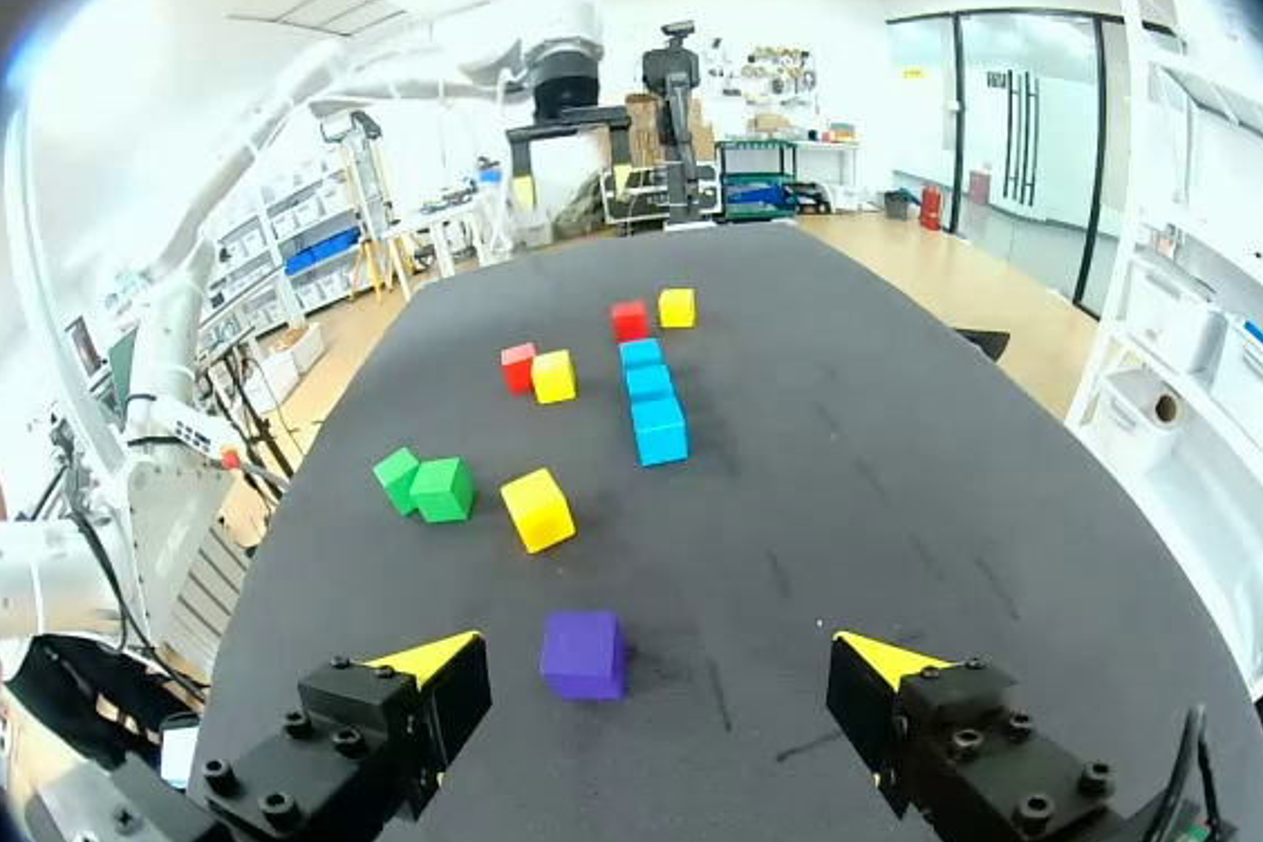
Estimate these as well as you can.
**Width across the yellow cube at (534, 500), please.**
3.2 centimetres

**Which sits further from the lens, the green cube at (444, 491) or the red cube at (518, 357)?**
the red cube

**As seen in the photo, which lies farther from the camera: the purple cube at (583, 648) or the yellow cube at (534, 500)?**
the yellow cube

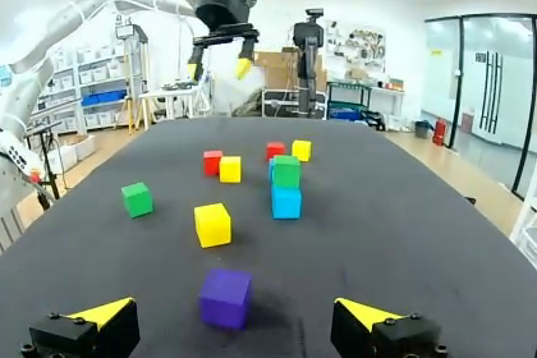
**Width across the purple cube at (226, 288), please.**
3.2 centimetres

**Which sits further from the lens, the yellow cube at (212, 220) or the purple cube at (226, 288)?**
the yellow cube

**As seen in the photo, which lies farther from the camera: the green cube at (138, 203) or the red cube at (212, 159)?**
the red cube

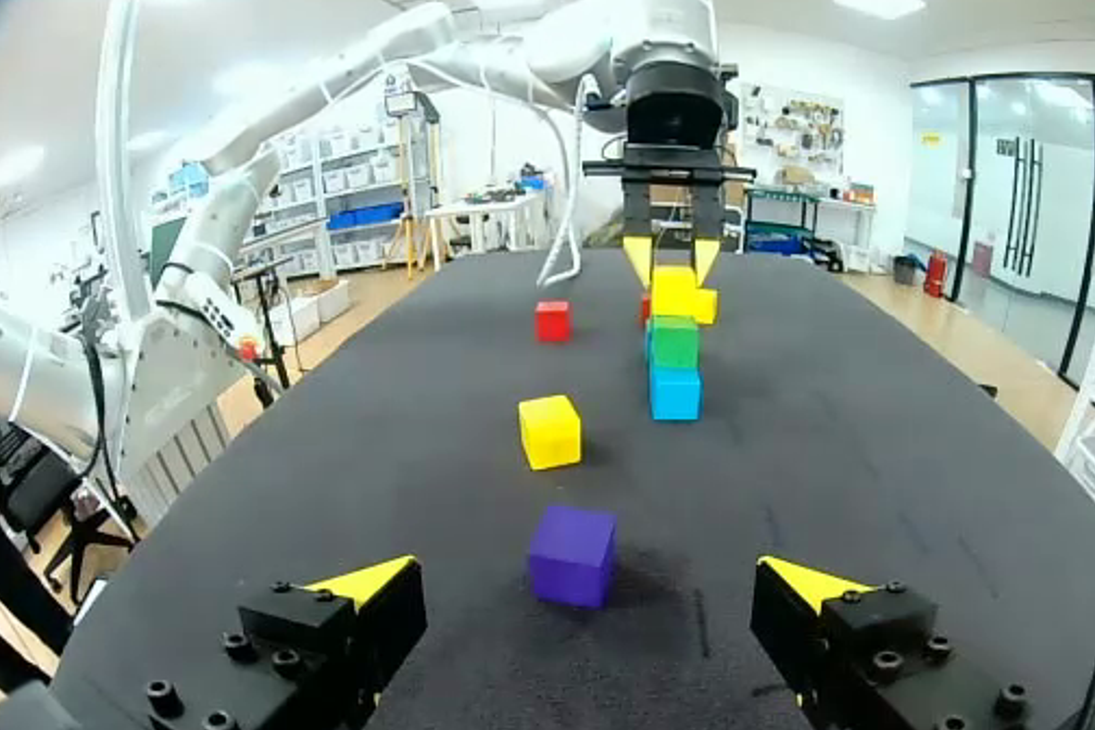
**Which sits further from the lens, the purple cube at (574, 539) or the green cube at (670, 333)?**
the green cube

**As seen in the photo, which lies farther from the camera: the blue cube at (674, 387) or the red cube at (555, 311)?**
the red cube

